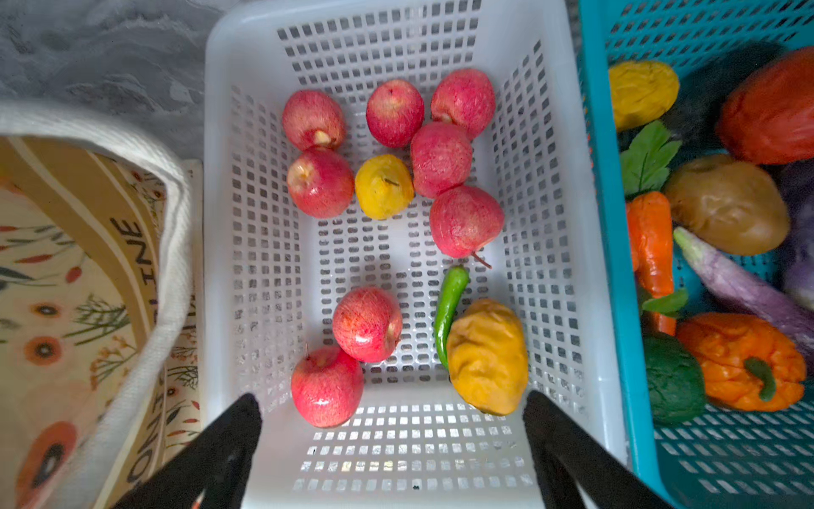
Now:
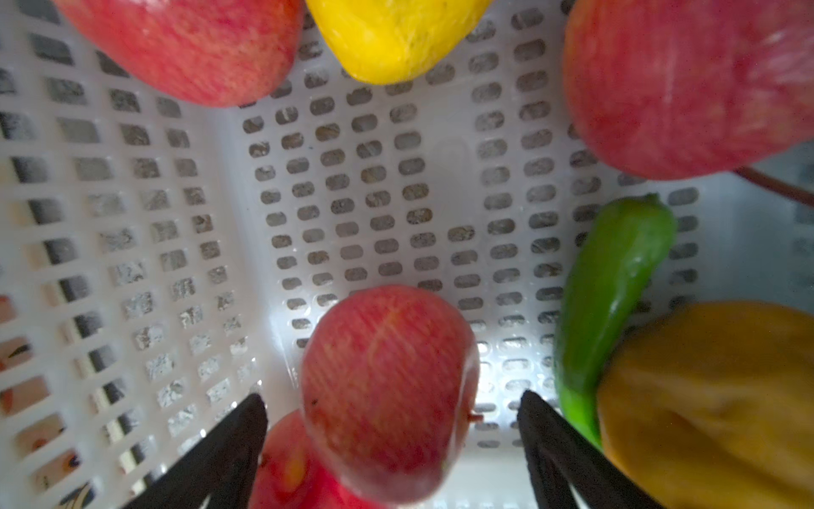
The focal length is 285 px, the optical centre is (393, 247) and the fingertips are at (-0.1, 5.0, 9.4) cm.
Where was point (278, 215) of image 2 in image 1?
[325, 260]
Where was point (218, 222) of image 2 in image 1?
[302, 258]
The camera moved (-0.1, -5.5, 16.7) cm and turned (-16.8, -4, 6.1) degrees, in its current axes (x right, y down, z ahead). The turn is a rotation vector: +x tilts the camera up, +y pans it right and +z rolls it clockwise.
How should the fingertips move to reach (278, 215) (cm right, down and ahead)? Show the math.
Same point in image 1: (325, 260)
Lens distortion: small
With the camera's turn undone = (325, 260) rotated by (16.8, 4, -6.1) degrees = (342, 182)
Parallax in x = 342 - 278 = 64 px
Pixels from centre = 342 - 393 = -51 px
Depth = (focal length * move right - pixels from centre * move ahead) / parallax = (285 * (-0.1) - (-51) * 16.7) / 64 = (-28.5 - (-851.7)) / 64 = 823.2 / 64 = 12.9 cm
Right of the camera = (x - centre x) * depth / focal length = (278 - 393) * 12.9 / 285 = -5.2 cm
Down from the camera = (y - centre y) * depth / focal length = (215 - 247) * 12.9 / 285 = -1.4 cm
Offset = (right, down, depth) - fingertips = (-5.2, -1.4, 12.9) - (-0.1, 5.0, 9.4) = (-5.1, -6.4, 3.5) cm
Would closing now pinch that exact spot? no
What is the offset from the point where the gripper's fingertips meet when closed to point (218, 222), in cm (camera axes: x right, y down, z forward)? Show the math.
Same point in image 1: (302, 258)
Lens distortion: small
With the camera's turn undone = (302, 258) rotated by (16.8, 4, -6.1) degrees = (319, 182)
Parallax in x = 319 - 218 = 101 px
Pixels from centre = 319 - 393 = -74 px
Depth = (focal length * move right - pixels from centre * move ahead) / parallax = (285 * (-0.1) - (-74) * 16.7) / 101 = (-28.5 - (-1235.8)) / 101 = 1207.3 / 101 = 12.0 cm
Right of the camera = (x - centre x) * depth / focal length = (218 - 393) * 12.0 / 285 = -7.4 cm
Down from the camera = (y - centre y) * depth / focal length = (222 - 247) * 12.0 / 285 = -1.1 cm
Offset = (right, down, depth) - fingertips = (-7.4, -1.1, 12.0) - (-0.1, 5.0, 9.4) = (-7.3, -6.1, 2.6) cm
Would closing now pinch that exact spot? no
